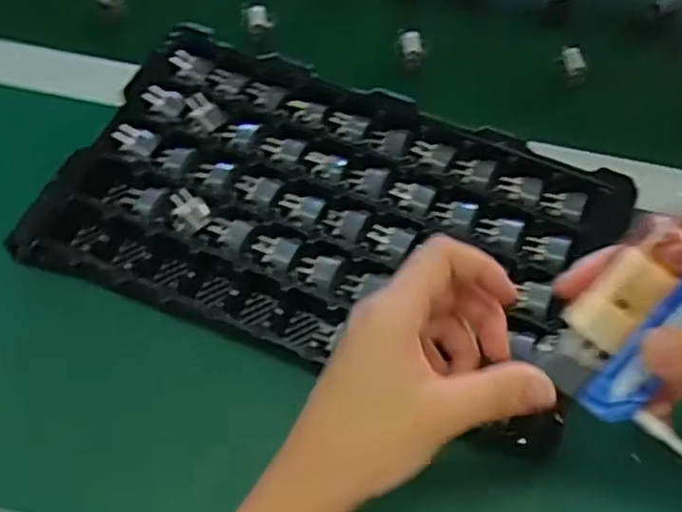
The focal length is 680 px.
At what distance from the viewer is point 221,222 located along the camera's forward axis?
46.1cm

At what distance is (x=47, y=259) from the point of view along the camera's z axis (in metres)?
0.456

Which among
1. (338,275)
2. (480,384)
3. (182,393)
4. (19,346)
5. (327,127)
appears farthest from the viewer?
(182,393)

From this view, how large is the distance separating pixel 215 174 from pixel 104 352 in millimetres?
238

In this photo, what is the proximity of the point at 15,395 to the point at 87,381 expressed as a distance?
0.060 meters

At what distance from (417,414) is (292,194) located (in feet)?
0.749

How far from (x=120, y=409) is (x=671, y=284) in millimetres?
502

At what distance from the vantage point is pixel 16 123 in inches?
23.10

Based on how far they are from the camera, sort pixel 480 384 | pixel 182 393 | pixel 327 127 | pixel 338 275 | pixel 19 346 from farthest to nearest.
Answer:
pixel 182 393
pixel 19 346
pixel 327 127
pixel 338 275
pixel 480 384

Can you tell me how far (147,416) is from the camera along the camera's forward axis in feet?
2.087

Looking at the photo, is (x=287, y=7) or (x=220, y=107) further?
(x=287, y=7)

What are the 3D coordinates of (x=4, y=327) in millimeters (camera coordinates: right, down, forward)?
(-270, 58, 562)

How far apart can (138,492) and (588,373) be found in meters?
0.474

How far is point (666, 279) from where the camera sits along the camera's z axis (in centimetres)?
27.0

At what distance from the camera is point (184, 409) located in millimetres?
658

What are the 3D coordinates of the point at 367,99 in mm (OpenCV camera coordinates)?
(20, -113, 501)

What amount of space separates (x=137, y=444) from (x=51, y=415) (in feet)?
0.275

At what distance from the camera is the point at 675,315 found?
0.879 ft

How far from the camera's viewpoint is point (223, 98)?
508mm

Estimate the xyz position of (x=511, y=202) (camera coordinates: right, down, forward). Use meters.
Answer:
(0.115, -0.036, 0.451)

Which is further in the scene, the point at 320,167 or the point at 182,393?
the point at 182,393

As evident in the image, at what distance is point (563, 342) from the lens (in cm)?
28.3

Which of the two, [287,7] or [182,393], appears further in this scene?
[182,393]
